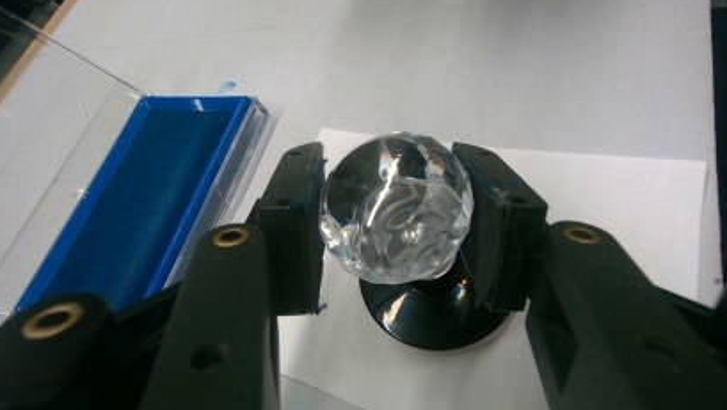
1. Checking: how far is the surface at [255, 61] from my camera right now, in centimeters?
23
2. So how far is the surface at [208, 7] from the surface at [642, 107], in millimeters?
282
